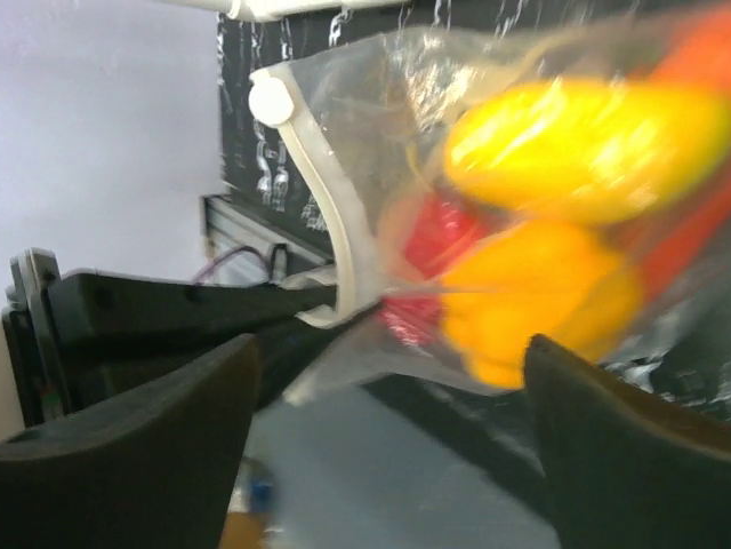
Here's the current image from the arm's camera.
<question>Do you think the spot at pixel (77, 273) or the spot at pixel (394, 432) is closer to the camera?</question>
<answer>The spot at pixel (77, 273).</answer>
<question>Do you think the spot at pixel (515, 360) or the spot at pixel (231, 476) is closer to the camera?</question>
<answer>The spot at pixel (231, 476).</answer>
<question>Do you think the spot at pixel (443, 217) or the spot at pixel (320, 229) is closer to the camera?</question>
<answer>The spot at pixel (443, 217).</answer>
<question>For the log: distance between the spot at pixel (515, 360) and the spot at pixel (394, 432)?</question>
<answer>34.1 cm.</answer>
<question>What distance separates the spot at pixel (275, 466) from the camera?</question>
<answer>79.2 cm.</answer>
